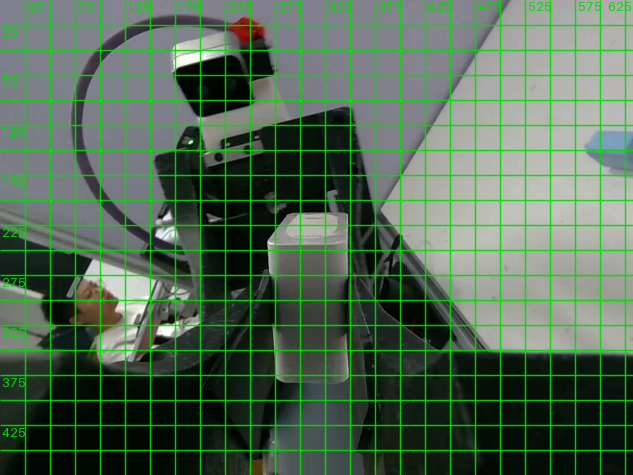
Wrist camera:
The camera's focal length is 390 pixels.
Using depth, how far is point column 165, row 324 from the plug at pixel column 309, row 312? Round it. 40 inches
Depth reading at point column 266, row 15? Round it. 26 inches
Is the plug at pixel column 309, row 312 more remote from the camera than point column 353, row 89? no
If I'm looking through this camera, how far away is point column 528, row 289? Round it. 17 inches
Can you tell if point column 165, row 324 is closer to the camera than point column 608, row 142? no
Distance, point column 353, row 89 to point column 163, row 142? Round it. 15 inches
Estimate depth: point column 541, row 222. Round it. 18 inches
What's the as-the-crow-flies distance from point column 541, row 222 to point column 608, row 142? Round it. 5 inches
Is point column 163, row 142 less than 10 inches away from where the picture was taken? no
